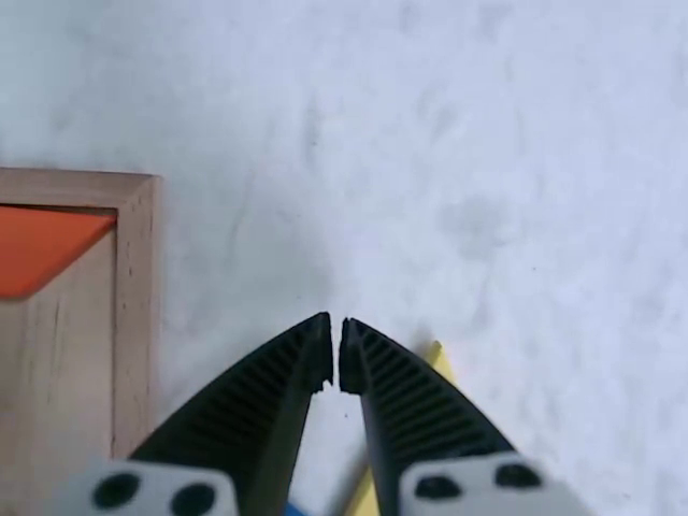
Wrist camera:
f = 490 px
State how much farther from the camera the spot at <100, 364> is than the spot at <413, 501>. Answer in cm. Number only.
7.5
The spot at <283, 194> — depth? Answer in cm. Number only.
15.2
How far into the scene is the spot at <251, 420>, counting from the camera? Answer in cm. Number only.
9.1
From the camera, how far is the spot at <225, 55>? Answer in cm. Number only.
15.0
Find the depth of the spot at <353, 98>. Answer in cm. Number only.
15.1
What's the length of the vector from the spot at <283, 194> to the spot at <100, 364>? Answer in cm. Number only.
7.5
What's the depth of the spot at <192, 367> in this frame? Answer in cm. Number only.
15.3
